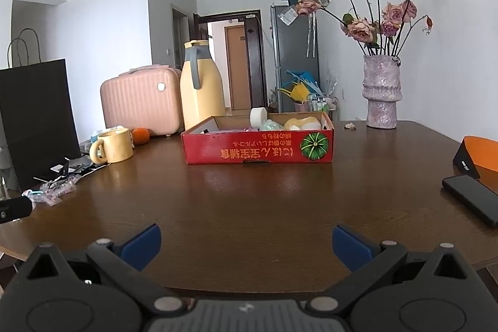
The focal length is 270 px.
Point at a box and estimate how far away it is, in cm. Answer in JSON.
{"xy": [204, 146], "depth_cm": 57.0}
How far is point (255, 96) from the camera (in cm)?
496.6
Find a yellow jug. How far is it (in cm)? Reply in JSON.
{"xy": [200, 83], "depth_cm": 76.5}
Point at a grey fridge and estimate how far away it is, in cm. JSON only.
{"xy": [291, 38], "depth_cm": 304.5}
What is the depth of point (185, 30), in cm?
397.4
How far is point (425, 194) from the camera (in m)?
0.36
